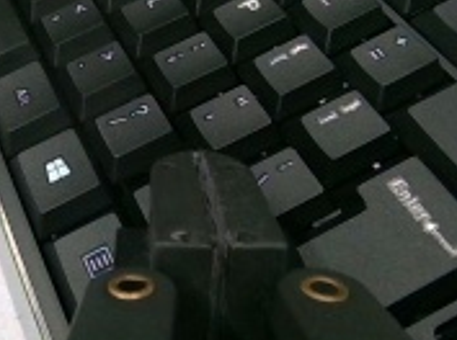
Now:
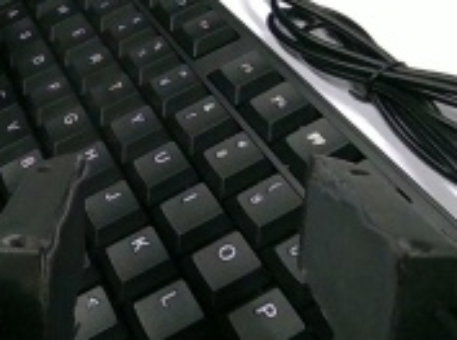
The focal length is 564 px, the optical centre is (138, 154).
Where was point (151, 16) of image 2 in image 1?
out of view
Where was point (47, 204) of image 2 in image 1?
on the gripper
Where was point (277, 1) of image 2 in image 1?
out of view
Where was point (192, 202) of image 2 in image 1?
out of view
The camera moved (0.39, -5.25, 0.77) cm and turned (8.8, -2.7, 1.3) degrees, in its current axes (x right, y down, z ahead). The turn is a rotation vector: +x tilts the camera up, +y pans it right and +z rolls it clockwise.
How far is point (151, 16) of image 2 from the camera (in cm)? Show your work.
Same point in image 1: out of view, so can't triangulate
Estimated depth ~ 22.2 cm
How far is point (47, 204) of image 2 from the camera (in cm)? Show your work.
Same point in image 1: it moves with the camera, so can't triangulate
Estimated depth ~ 8.2 cm
